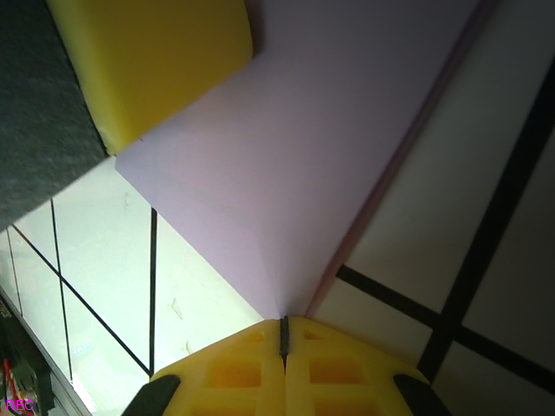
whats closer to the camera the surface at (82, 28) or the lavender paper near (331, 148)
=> the surface at (82, 28)
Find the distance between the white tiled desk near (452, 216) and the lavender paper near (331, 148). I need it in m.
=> 0.028 metres
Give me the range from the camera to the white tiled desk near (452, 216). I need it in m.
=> 0.063 metres
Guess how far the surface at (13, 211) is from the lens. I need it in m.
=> 0.061 metres
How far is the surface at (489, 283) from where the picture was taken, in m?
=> 0.061 metres
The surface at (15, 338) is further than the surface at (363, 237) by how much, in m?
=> 0.230 metres
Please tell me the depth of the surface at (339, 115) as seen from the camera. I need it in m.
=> 0.073 metres
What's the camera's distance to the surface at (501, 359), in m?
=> 0.063 metres
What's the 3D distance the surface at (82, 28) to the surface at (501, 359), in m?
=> 0.091 metres
